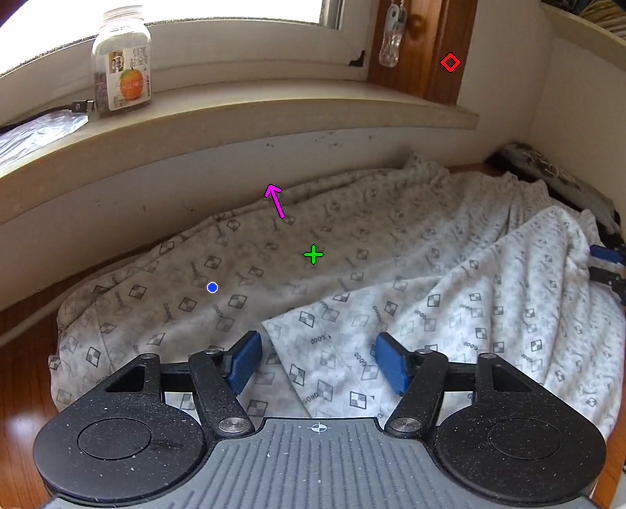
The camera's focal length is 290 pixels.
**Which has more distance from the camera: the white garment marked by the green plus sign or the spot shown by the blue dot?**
white garment marked by the green plus sign

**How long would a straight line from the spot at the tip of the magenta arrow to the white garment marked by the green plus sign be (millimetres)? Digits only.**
93

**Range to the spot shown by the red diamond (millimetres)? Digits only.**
282

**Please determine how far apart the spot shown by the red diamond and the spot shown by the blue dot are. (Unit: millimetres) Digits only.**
376

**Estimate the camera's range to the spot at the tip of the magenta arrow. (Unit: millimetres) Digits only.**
269

